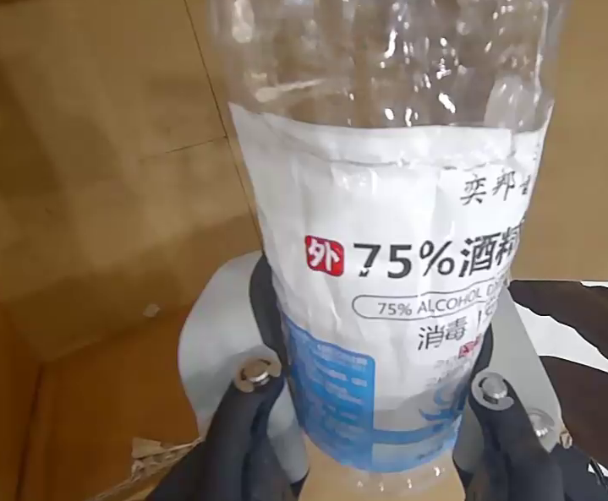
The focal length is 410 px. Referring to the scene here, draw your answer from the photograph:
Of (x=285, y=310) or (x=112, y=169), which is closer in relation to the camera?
(x=285, y=310)

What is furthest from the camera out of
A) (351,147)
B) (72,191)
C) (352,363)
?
(72,191)

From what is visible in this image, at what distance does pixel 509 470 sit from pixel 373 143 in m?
0.063

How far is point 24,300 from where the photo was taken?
0.302 metres

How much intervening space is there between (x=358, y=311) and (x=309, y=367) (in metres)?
0.025

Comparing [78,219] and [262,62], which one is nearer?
[262,62]

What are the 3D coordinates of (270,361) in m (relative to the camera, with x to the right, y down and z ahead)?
(-0.008, 0.027, 0.098)

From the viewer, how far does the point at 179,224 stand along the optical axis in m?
0.324

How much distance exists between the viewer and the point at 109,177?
300 millimetres

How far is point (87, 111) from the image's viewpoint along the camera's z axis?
28.4cm

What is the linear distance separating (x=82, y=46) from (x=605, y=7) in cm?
28.9

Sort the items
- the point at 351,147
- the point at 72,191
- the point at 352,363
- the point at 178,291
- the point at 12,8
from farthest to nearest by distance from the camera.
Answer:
the point at 178,291 > the point at 72,191 > the point at 12,8 > the point at 352,363 > the point at 351,147

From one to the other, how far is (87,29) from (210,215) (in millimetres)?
133

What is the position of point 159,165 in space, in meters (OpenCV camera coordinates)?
(-0.099, -0.059, 0.308)

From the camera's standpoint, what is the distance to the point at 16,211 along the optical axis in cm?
28.6

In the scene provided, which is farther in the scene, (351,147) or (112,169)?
(112,169)

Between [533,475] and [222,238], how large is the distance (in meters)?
0.297

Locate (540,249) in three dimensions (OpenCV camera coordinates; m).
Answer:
(0.150, -0.002, 0.238)

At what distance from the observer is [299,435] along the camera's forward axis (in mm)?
101

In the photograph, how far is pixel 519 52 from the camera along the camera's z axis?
0.194 ft

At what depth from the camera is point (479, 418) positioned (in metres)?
0.083

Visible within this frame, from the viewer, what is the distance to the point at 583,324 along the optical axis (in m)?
0.822

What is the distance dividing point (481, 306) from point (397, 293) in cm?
2.1
